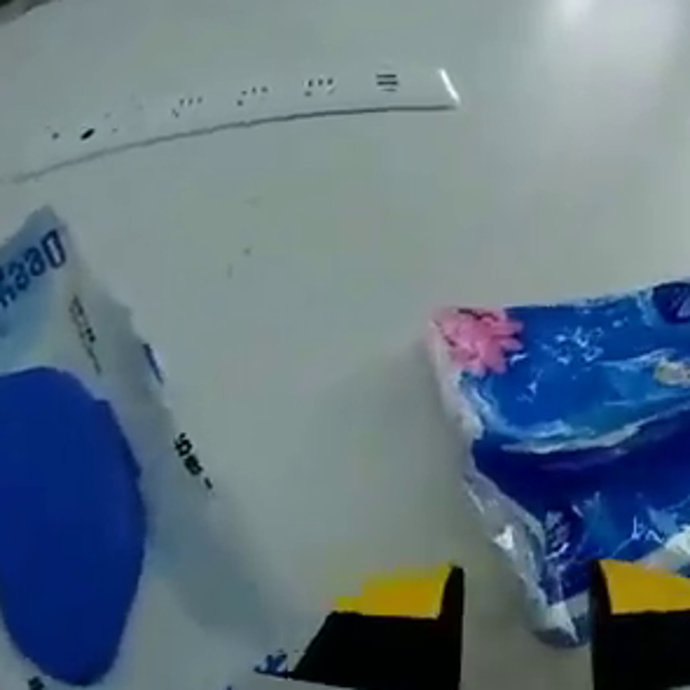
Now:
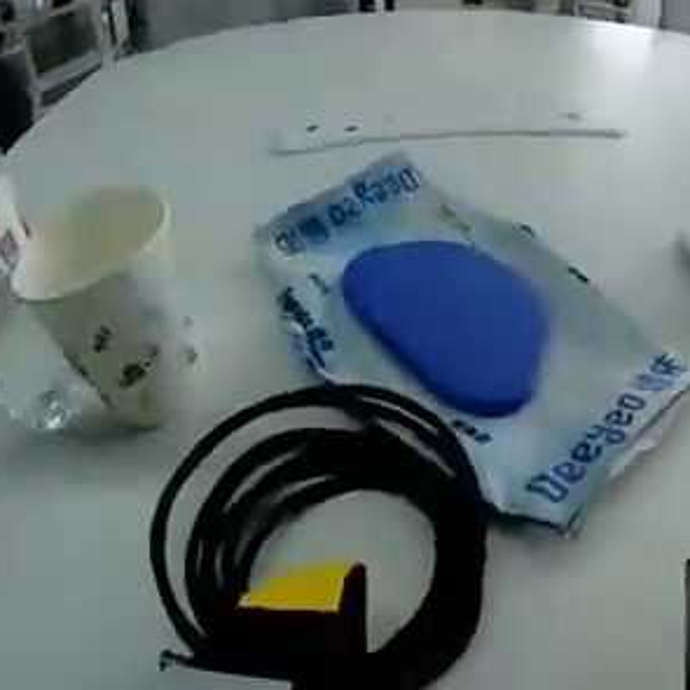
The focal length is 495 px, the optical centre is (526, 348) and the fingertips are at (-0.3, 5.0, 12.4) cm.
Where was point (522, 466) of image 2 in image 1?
out of view
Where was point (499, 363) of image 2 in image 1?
[80, 599]
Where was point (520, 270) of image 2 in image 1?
[130, 434]
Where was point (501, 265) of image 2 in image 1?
[113, 421]
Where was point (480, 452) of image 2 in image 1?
out of view
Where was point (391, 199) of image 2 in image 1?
[34, 286]
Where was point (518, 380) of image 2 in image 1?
[101, 628]
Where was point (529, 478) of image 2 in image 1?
out of view
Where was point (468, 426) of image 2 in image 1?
out of view
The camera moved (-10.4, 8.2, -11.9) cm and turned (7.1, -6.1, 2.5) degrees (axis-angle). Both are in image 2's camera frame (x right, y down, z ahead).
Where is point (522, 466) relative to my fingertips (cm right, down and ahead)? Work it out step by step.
Same point in image 1: out of view, so can't triangulate
Depth by eye: about 16.9 cm
Right of the camera = (x - centre x) * depth / focal length = (522 - 526) * 16.9 / 495 = -0.1 cm
Down from the camera = (y - centre y) * depth / focal length = (466 - 348) * 16.9 / 495 = 4.0 cm
Offset = (right, down, depth) - fingertips = (-0.1, 4.0, 16.9) - (-0.3, 5.0, 12.4) = (0.2, -1.0, 4.5) cm
Would the fingertips close on that exact spot? no
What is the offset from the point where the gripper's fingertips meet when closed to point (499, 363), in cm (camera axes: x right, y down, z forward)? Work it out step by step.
Same point in image 1: (80, 599)
Lens distortion: too large to triangulate
Depth by eye: about 19.9 cm
Right of the camera = (x - centre x) * depth / focal length = (499 - 526) * 19.9 / 495 = -1.1 cm
Down from the camera = (y - centre y) * depth / focal length = (363 - 348) * 19.9 / 495 = 0.6 cm
Offset = (right, down, depth) - fingertips = (-1.1, 0.6, 19.9) - (-0.3, 5.0, 12.4) = (-0.8, -4.4, 7.5) cm
Would the fingertips close on that exact spot? no
